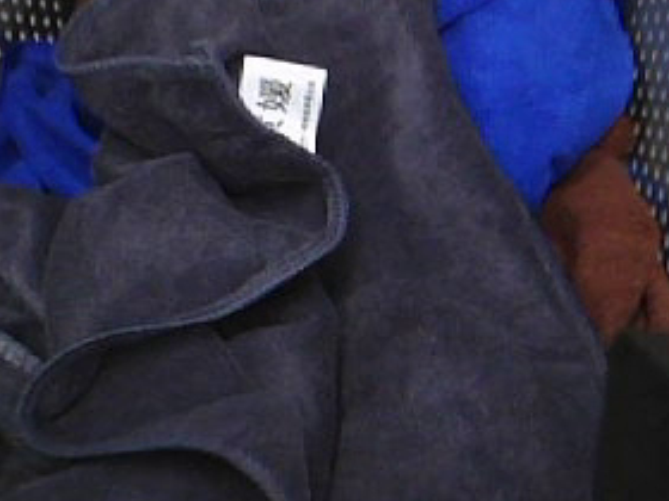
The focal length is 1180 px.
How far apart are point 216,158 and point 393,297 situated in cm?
7.7

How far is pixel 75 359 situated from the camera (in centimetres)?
33.0

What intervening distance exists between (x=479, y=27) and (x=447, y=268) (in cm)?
10.7

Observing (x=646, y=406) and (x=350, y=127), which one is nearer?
(x=646, y=406)

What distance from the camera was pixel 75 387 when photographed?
33.6 cm

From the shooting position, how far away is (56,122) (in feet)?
1.357

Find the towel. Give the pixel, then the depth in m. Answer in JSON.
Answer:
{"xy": [309, 311], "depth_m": 0.354}

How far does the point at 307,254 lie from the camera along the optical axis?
34.1 centimetres

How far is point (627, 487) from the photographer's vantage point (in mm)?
118

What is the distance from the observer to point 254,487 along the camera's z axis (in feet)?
1.029

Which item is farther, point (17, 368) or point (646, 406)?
point (17, 368)

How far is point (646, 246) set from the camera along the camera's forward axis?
391 millimetres

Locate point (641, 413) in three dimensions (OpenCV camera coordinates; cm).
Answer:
(2.8, 1.5, 11.3)

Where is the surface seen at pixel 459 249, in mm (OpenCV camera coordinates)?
(41, -1, 394)

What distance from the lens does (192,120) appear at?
13.56 inches

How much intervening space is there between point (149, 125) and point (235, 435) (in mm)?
107

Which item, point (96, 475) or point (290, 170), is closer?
point (96, 475)

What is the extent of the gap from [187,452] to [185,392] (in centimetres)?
1.8

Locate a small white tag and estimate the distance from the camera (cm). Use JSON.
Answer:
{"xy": [280, 99], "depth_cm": 35.2}
